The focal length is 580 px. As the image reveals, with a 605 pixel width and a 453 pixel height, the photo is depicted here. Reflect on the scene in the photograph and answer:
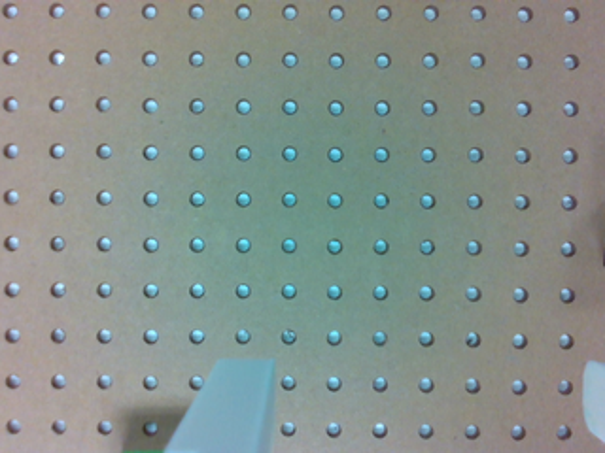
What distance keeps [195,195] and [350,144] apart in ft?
0.295

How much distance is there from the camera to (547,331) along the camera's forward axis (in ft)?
1.052

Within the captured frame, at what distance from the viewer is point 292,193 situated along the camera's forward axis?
319 mm

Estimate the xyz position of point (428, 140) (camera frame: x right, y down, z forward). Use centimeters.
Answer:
(6.8, -4.6, 31.8)

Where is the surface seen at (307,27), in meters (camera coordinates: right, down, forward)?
(0.002, -0.108, 0.316)

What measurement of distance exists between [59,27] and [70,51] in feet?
0.048

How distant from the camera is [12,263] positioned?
320 millimetres

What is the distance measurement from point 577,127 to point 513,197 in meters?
0.051

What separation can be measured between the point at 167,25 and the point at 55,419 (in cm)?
22.5

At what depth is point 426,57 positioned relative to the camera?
31.8 cm

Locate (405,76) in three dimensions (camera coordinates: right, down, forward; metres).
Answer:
(0.055, -0.081, 0.317)

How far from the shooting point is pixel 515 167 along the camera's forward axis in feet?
1.045

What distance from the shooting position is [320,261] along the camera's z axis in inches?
12.57

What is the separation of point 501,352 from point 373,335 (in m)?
0.071

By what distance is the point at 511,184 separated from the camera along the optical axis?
319mm

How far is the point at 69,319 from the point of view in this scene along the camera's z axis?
320mm

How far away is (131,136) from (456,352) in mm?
214

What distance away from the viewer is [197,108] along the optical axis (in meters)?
0.318
